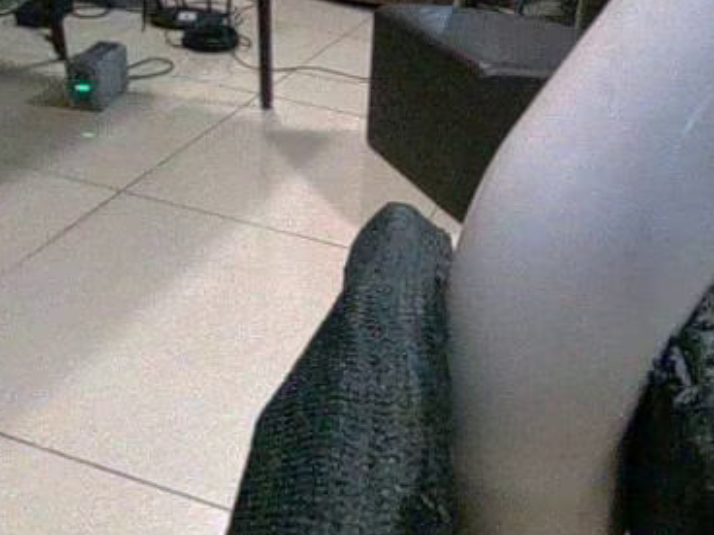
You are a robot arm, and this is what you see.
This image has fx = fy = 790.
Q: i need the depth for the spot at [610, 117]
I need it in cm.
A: 6.1 cm
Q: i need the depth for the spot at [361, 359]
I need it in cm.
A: 6.6 cm
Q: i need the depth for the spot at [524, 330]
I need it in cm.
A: 6.6 cm
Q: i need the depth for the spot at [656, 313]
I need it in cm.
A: 6.3 cm
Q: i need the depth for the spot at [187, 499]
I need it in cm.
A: 86.4 cm
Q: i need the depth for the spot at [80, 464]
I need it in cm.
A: 89.5 cm
